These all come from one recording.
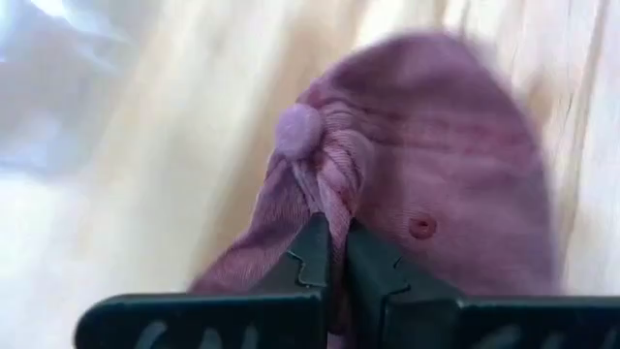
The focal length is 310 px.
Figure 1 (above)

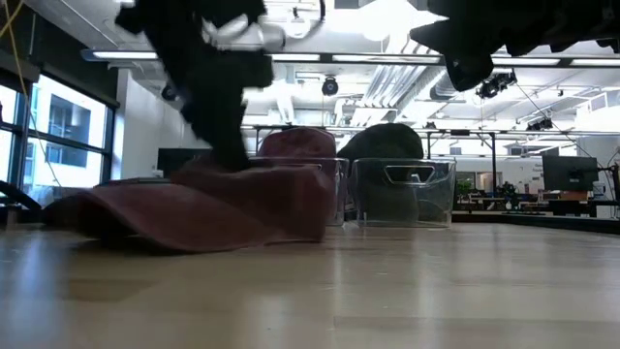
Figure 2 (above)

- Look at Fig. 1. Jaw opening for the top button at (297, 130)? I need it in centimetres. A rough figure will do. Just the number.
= 2
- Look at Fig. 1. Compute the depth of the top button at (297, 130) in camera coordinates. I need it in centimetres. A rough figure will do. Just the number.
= 11
